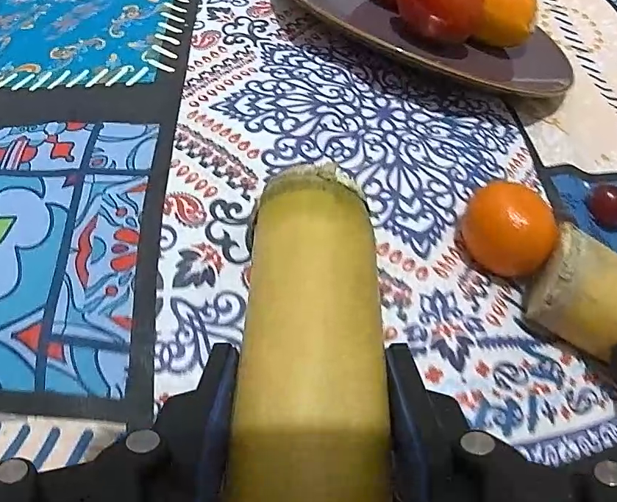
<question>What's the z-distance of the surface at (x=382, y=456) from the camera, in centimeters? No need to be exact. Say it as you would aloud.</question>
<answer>nine centimetres</answer>
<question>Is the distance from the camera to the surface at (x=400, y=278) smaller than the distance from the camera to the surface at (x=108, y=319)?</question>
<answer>no</answer>
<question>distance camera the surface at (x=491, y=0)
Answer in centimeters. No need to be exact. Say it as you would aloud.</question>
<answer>twenty-two centimetres</answer>
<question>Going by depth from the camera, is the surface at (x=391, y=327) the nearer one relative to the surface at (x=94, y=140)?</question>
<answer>yes</answer>
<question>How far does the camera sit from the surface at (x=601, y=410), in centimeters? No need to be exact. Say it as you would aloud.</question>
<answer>twelve centimetres</answer>
